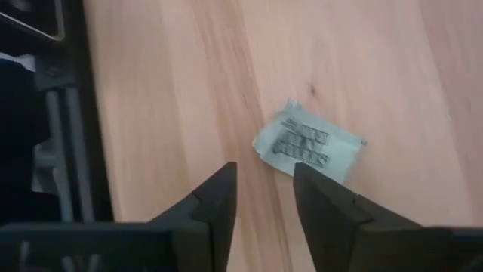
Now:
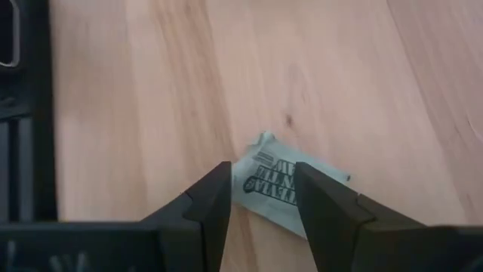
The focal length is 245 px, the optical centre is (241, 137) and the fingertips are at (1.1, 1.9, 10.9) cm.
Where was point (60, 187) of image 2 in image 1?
[108, 151]
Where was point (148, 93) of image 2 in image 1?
[181, 63]
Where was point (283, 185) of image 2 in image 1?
[306, 148]
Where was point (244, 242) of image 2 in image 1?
[271, 198]
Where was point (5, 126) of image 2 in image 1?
[54, 94]
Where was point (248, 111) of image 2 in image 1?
[276, 81]
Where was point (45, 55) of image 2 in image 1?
[82, 28]
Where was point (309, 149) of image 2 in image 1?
[329, 116]
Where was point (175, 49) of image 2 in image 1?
[205, 20]
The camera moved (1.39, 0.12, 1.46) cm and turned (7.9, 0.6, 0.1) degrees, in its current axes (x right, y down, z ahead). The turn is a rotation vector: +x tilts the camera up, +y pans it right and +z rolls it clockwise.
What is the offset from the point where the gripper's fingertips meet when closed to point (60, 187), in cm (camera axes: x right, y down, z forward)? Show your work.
Same point in image 1: (108, 151)
Lens distortion: small
Without the rotation = (108, 151) rotated by (-7.9, -0.6, -0.1) degrees = (102, 186)
Shift in x = 102 - 60 = 42 px
Pixels from centre = 102 - 241 = -139 px
Depth = (focal length · move right - pixels from centre · move ahead) / shift = (245 · 1.39 - (-139) · 1.46) / 42 = (340.55 - (-202.94)) / 42 = 543.49 / 42 = 12.9 cm
Right of the camera = (x - centre x) · depth / focal length = (60 - 241) · 12.9 / 245 = -9.5 cm
Down from the camera = (y - centre y) · depth / focal length = (187 - 137) · 12.9 / 245 = 2.6 cm
Offset = (right, down, depth) - fingertips = (-9.5, 2.6, 12.9) - (1.1, 1.9, 10.9) = (-10.6, 0.7, 2.0) cm
Between the fingers? no
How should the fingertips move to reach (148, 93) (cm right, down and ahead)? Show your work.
Same point in image 1: (181, 63)
Lens distortion: small
Without the rotation = (181, 63) rotated by (-7.9, -0.6, -0.1) degrees = (180, 99)
Shift in x = 180 - 148 = 32 px
Pixels from centre = 180 - 241 = -61 px
Depth = (focal length · move right - pixels from centre · move ahead) / shift = (245 · 1.39 - (-61) · 1.46) / 32 = (340.55 - (-89.06)) / 32 = 429.61 / 32 = 13.4 cm
Right of the camera = (x - centre x) · depth / focal length = (148 - 241) · 13.4 / 245 = -5.1 cm
Down from the camera = (y - centre y) · depth / focal length = (93 - 137) · 13.4 / 245 = -2.4 cm
Offset = (right, down, depth) - fingertips = (-5.1, -2.4, 13.4) - (1.1, 1.9, 10.9) = (-6.2, -4.3, 2.5) cm
Between the fingers? no
